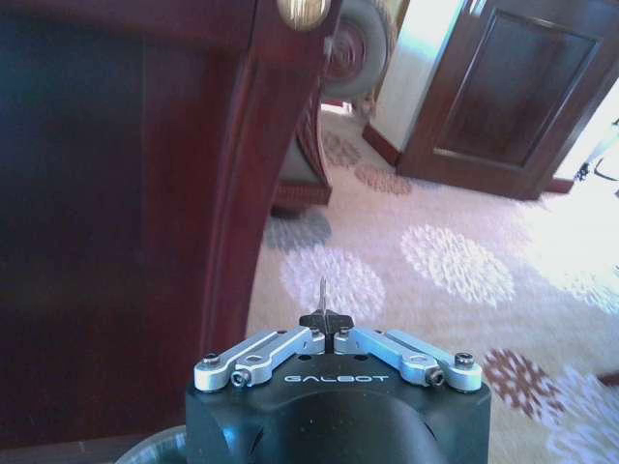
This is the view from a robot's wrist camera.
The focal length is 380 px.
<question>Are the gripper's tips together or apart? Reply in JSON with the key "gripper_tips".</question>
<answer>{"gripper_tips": "together"}</answer>
<question>Find the distance between the spot at (516,101) and the camera. Answer in m.</question>
<answer>1.8 meters or so.</answer>
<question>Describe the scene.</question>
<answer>A black and silver gripper points into a room with a pale carpet covered in flower-like patterns. Dark reddish wooden furniture fills the left side, with part of an upholstered piece behind it. A dark wooden door stands in the background, and bright light falls on the carpet at the right.</answer>
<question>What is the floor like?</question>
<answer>The floor is a pale carpet with large, round flower-like patterns.</answer>
